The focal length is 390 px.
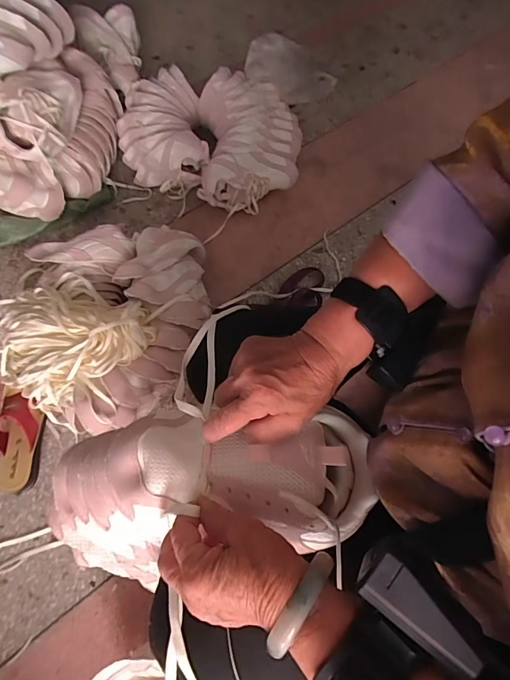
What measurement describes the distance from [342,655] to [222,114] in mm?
1261

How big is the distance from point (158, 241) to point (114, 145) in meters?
0.496

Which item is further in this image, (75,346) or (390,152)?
(390,152)

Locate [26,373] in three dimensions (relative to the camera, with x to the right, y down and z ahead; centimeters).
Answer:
(-42.8, 6.2, 73.9)

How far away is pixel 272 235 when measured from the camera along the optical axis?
1056 millimetres

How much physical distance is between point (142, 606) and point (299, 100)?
1.548 meters

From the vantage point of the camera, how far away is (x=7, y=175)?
919 millimetres

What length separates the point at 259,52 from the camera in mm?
1420

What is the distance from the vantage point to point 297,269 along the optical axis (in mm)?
986

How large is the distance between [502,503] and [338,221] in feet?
3.252

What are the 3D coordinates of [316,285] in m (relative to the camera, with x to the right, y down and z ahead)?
(0.152, -0.136, 0.976)

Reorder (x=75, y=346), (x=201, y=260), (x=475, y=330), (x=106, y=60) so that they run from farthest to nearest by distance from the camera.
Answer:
(x=106, y=60), (x=201, y=260), (x=75, y=346), (x=475, y=330)

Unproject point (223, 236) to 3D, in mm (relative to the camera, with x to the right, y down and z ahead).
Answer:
(-81, -266, 1015)

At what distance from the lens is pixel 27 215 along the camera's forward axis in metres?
1.028

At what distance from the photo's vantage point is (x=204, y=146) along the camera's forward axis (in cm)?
103.5

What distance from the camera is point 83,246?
0.830 m

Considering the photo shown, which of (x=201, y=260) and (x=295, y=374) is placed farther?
(x=201, y=260)

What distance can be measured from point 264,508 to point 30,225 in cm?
102.4

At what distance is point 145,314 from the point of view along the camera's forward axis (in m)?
0.738

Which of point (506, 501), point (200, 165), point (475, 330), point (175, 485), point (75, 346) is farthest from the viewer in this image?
point (200, 165)

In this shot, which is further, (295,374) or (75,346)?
(75,346)

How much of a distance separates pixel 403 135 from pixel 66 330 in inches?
47.73

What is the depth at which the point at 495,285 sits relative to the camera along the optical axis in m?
0.241
